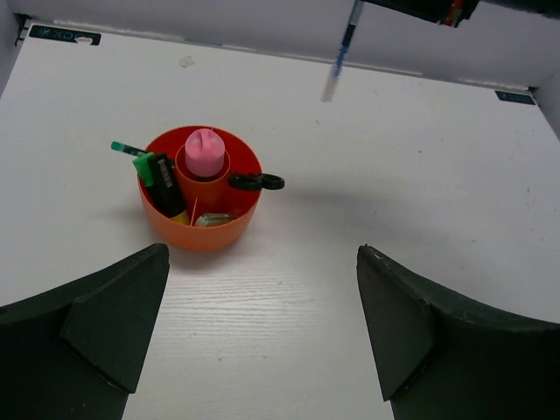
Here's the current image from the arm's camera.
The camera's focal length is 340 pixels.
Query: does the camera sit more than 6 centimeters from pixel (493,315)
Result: Yep
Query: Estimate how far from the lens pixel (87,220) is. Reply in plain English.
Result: Looks like 45.4 centimeters.
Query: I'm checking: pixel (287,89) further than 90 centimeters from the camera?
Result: Nope
